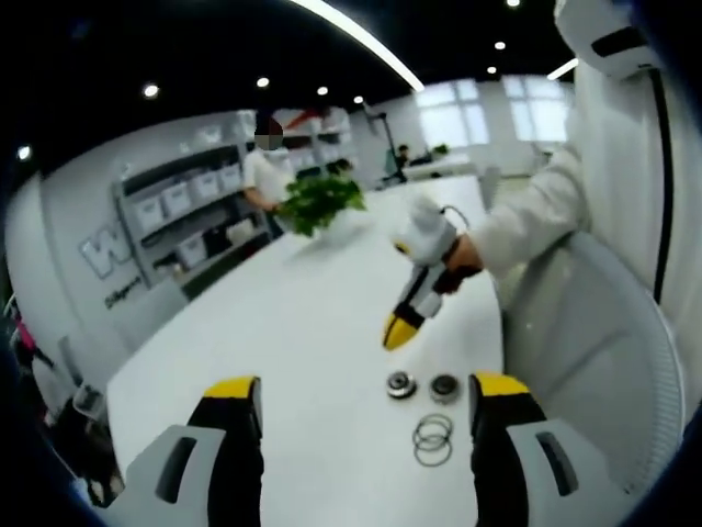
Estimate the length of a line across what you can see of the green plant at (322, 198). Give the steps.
Real span ≈ 32.0 cm
Edges: (283, 219), (354, 182)
Span in the image = sqrt((354 - 283)^2 + (219 - 182)^2) = 80 px
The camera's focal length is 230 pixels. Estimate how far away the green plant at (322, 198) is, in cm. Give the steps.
Distance = focal length * real span / span in the image = 230 * 32.0 / 80 = 92.0 cm
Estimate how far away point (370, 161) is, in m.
4.943
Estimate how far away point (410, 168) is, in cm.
334.7
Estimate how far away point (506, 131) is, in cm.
349.6
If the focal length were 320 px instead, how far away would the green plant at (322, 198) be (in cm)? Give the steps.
Distance = focal length * real span / span in the image = 320 * 32.0 / 80 = 128.0 cm
